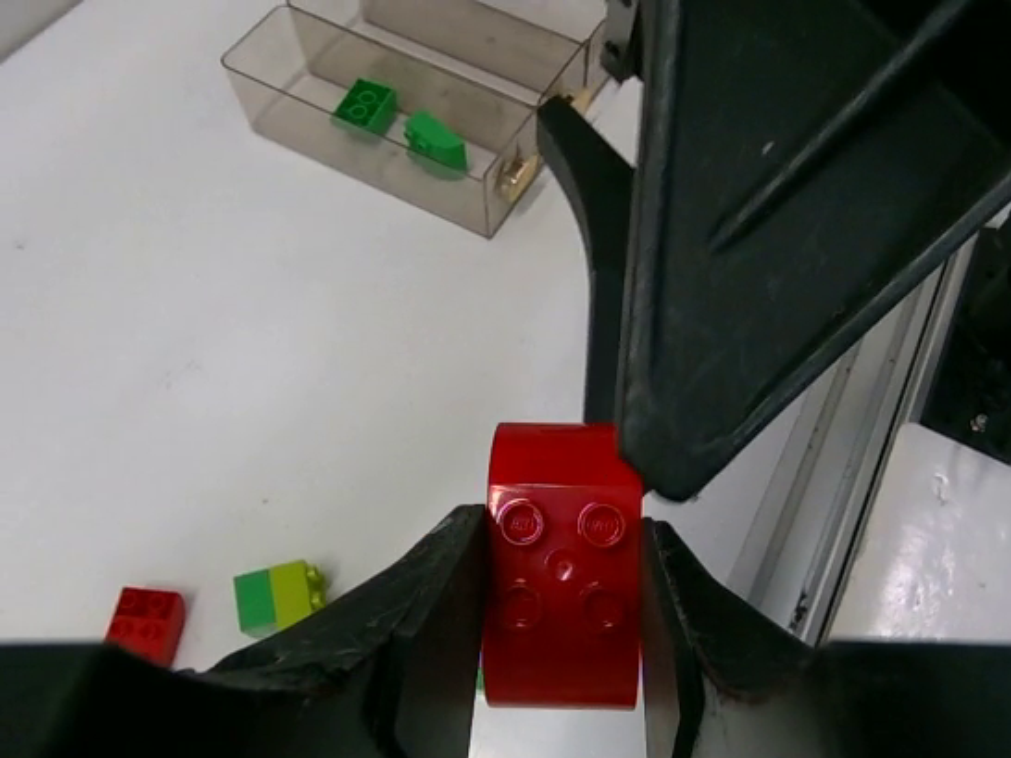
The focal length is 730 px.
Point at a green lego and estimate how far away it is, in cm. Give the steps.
Pixel: (367, 110)
Edge pixels: (345, 97), (395, 117)
Size in the image = sqrt((395 - 345)**2 + (117 - 97)**2) = 54 px
Actual size ~ 4.0 cm
Distance = focal length * actual size / size in the image = 730 * 4.0 / 54 = 54.1 cm
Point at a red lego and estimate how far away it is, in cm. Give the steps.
Pixel: (565, 499)
Edge pixels: (559, 704), (565, 425)
Size in the image = sqrt((565 - 559)**2 + (704 - 425)**2) = 279 px
Actual size ~ 5.8 cm
Distance = focal length * actual size / size in the image = 730 * 5.8 / 279 = 15.2 cm
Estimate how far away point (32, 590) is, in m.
0.42
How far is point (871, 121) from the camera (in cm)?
10.6
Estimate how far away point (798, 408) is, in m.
0.51
